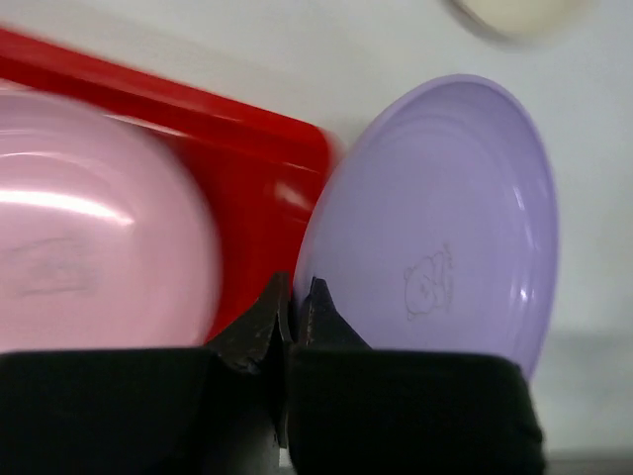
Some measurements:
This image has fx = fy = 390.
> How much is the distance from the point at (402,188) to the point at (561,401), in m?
0.460 m
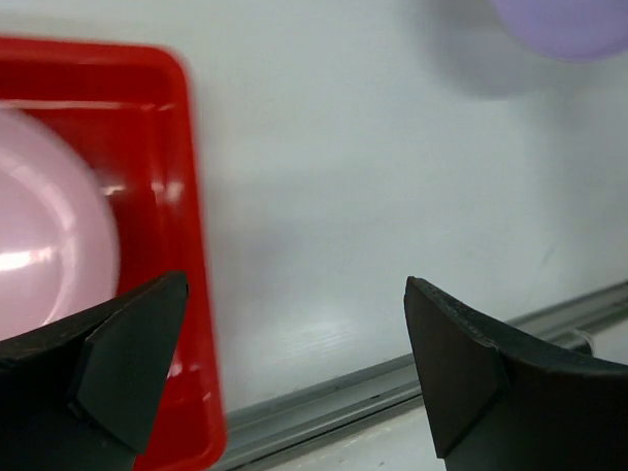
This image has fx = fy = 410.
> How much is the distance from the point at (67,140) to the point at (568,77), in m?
0.599 m
